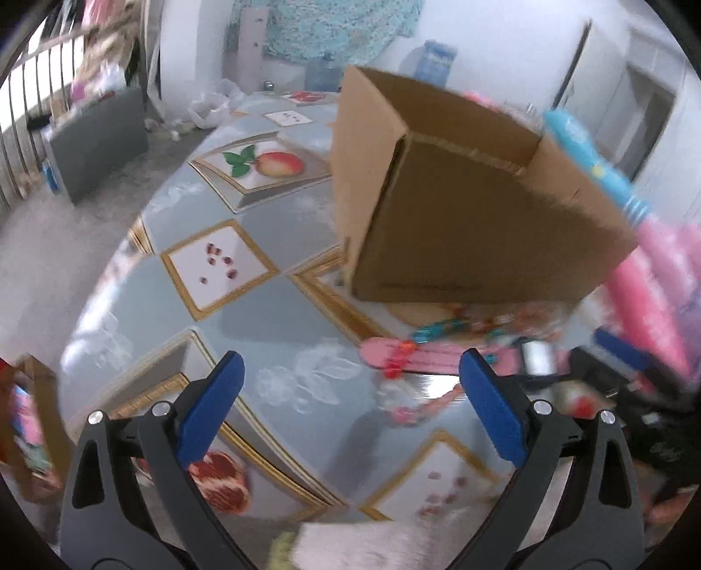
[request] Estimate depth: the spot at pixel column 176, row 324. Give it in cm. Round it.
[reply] 14 centimetres
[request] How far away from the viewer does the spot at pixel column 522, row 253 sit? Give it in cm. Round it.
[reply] 15 centimetres
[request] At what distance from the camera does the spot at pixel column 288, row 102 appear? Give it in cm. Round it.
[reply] 40 centimetres
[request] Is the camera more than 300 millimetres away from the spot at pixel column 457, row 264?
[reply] no
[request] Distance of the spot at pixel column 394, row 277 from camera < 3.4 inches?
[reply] no
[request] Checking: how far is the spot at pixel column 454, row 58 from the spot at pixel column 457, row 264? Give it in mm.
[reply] 2181 millimetres
